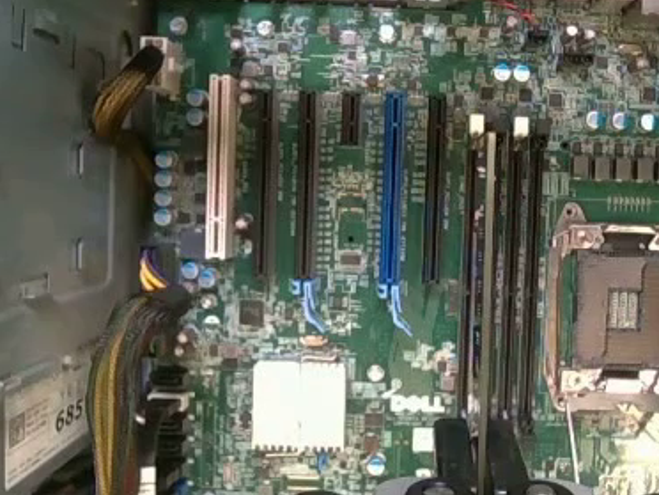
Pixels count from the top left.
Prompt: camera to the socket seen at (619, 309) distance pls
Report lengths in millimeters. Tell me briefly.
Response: In camera coordinates, the socket seen at (619, 309) has a depth of 329 millimeters.

